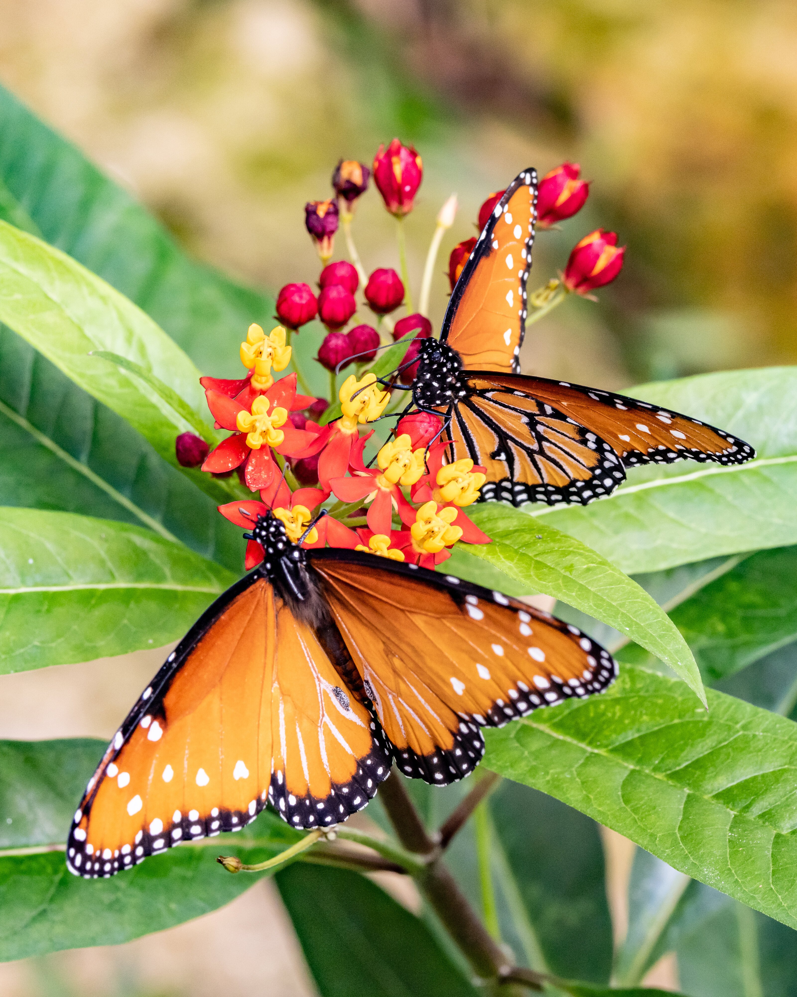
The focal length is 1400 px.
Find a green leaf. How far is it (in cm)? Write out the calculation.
Pixel: (581, 582)
Opposite edges: (473, 509), (704, 694)
Size in the image = sqrt((704 - 473)**2 + (694 - 509)**2) = 296 px
Physical size ~ 3.5 cm
Distance = focal length * physical size / size in the image = 1400 * 3.5 / 296 = 16.6 cm
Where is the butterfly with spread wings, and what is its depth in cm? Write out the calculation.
Pixel: (322, 700)
Opposite edges: (87, 788), (577, 628)
Size in the image = sqrt((577 - 87)**2 + (788 - 628)**2) = 515 px
Physical size ~ 6.6 cm
Distance = focal length * physical size / size in the image = 1400 * 6.6 / 515 = 17.9 cm
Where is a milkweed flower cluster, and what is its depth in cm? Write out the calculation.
Pixel: (359, 438)
Opposite edges: (251, 565), (566, 163)
Size in the image = sqrt((566 - 251)**2 + (565 - 163)**2) = 511 px
Physical size ~ 7.0 cm
Distance = focal length * physical size / size in the image = 1400 * 7.0 / 511 = 19.2 cm
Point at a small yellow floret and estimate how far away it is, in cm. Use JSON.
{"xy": [265, 354], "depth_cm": 19.0}
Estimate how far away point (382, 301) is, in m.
0.214
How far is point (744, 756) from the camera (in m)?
0.177
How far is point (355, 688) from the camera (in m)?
0.185
